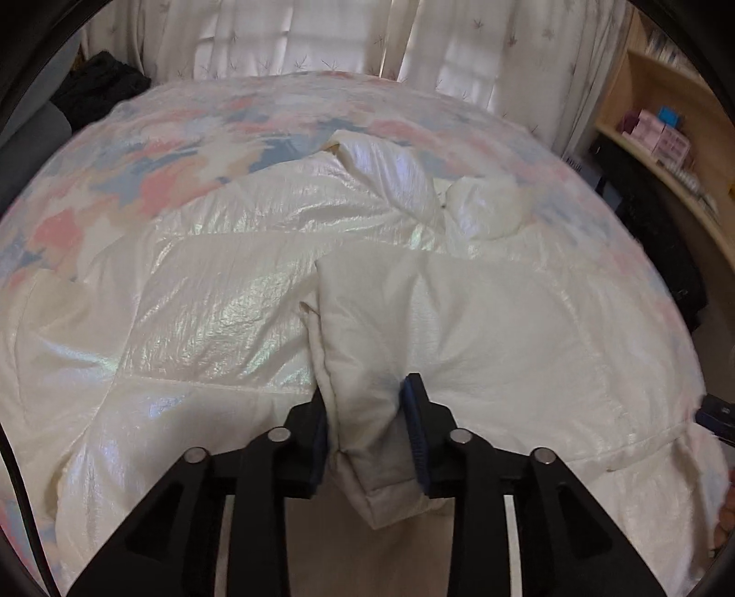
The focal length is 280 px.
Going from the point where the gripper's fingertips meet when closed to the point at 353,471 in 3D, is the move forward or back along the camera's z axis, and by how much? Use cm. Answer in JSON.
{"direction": "back", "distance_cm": 3.2}

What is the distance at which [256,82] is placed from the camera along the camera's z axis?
582 mm

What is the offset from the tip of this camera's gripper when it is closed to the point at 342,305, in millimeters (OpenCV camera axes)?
(-11, -38, 5)

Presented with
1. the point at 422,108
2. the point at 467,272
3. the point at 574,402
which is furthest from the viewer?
the point at 422,108

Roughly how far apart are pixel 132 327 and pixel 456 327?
0.590 ft

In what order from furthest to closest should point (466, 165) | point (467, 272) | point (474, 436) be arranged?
point (466, 165) > point (467, 272) > point (474, 436)

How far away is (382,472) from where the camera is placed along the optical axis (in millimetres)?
98

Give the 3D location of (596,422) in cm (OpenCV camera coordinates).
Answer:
(14.7, 7.0, 12.6)

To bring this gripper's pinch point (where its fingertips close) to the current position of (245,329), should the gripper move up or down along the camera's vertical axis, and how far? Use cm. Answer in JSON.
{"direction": "up", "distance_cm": 2.7}

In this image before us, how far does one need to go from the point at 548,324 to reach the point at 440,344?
9.0 cm

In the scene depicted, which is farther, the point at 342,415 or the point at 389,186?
the point at 389,186

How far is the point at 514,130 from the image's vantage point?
2.287ft

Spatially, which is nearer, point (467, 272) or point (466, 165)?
point (467, 272)

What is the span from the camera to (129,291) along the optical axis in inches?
4.97

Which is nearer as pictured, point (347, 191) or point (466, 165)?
point (347, 191)

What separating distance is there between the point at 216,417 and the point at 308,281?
0.085 metres

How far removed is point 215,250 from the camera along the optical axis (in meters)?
0.151

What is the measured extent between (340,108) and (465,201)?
1.275ft

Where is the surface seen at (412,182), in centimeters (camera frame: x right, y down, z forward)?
(3.7, -10.2, 20.4)

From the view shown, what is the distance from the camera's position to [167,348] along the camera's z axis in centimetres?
11.7

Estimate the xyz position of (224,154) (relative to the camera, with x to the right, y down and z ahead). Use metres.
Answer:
(-0.184, -0.206, 0.295)

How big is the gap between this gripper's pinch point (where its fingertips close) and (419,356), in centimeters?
3.0

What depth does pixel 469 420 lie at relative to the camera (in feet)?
0.396

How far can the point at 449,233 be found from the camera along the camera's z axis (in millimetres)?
216

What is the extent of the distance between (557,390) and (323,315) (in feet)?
0.463

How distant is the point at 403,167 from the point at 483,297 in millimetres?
120

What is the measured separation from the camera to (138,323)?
0.119 meters
